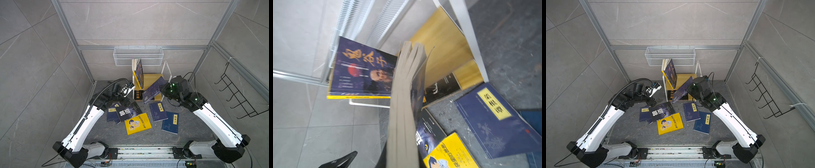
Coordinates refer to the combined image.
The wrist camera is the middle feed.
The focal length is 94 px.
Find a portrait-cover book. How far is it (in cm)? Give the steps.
Position in the image: (362, 69)
Endpoints: (358, 98), (367, 45)
Size in pixels = √((367 - 358)² + (98 - 45)²) = 54 px
Actual size ≈ 15.6 cm
Distance = focal length · actual size / size in pixels = 94 · 15.6 / 54 = 27.2 cm
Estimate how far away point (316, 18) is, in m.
0.383
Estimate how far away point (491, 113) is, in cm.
29.7
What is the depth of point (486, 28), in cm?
36.4
